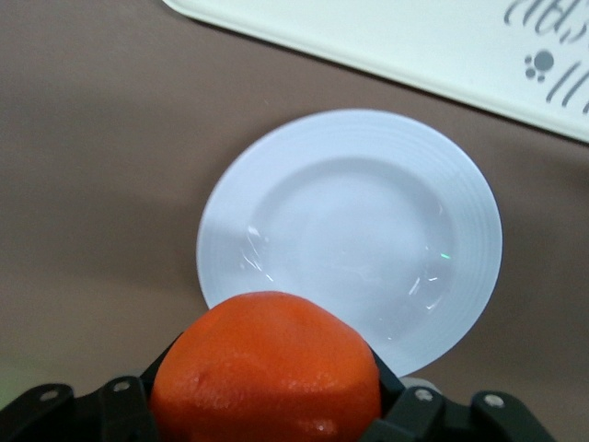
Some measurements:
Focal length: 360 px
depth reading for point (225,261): 26 centimeters.
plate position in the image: (353,226)
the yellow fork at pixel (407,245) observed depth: No yellow fork visible.
